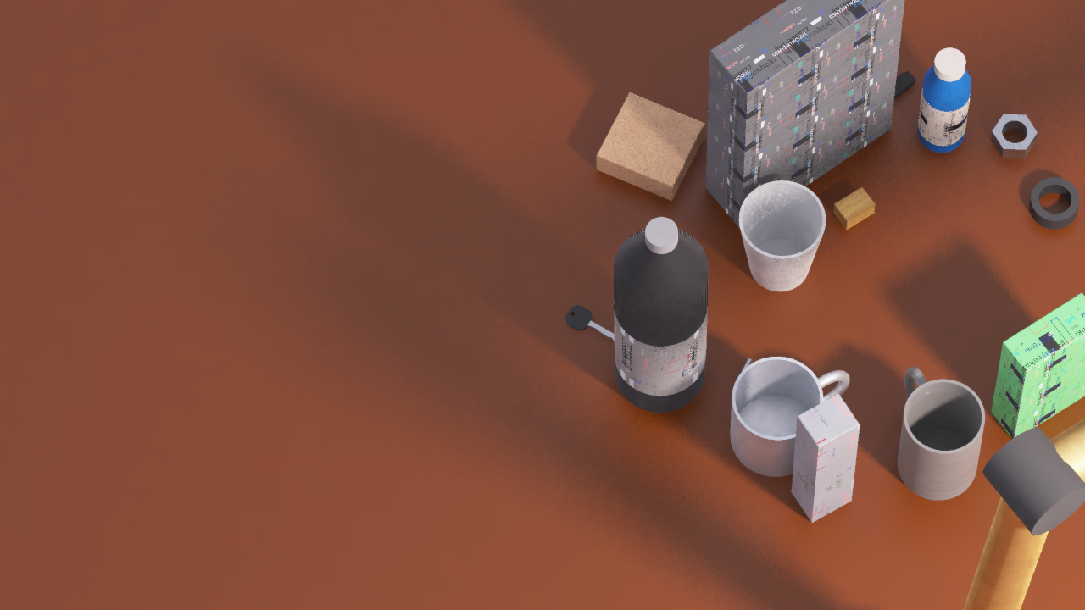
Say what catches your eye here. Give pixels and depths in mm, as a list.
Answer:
- nut (1015, 124): 4708 mm
- box (799, 93): 4494 mm

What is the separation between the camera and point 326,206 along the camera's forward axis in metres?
4.70

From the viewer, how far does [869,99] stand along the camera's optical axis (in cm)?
462.0

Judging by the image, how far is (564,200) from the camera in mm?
4695

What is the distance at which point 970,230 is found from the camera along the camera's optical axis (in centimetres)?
467.3

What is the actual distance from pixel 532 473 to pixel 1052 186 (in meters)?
0.59

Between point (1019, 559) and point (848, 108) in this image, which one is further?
point (848, 108)

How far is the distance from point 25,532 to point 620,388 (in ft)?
1.93

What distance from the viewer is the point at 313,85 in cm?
475.3

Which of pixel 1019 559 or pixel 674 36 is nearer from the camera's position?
pixel 1019 559

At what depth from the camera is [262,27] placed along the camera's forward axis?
478.1cm

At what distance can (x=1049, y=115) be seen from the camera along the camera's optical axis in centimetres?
472.4

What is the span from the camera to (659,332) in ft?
14.53

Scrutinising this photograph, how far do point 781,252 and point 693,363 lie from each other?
0.646 ft

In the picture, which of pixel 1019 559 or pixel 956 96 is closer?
pixel 1019 559

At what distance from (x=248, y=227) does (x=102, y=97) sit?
0.21 metres

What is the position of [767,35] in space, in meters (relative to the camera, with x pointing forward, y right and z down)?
(4.439, 0.210, -0.251)

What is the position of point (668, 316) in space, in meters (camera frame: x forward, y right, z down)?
(4.397, 0.116, 0.011)
